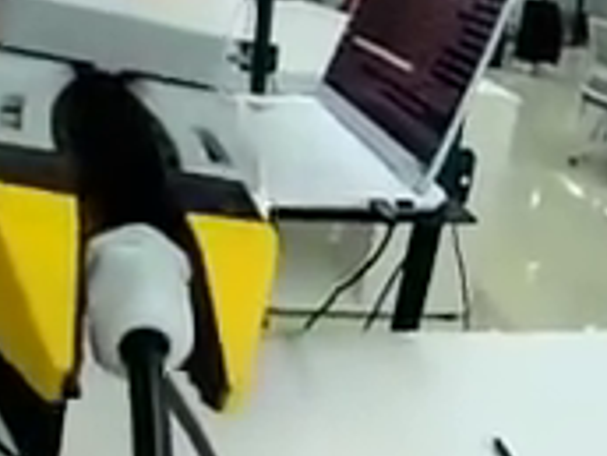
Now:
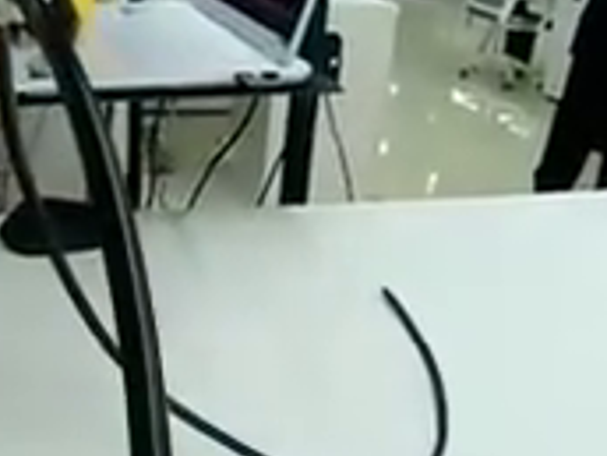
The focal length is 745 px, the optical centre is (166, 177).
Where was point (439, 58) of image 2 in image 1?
[549, 143]
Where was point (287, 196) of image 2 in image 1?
[402, 314]
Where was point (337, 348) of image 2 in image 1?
out of view
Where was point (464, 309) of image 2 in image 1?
out of view
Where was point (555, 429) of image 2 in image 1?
out of view
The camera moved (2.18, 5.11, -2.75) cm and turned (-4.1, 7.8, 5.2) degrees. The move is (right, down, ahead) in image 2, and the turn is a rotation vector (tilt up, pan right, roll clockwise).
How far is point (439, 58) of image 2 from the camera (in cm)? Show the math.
In image 1: (549, 143)
Lens distortion: too large to triangulate
Depth: about 482.5 cm
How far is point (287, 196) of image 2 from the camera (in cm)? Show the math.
In image 1: (402, 314)
Lens distortion: too large to triangulate
Depth: about 87.7 cm
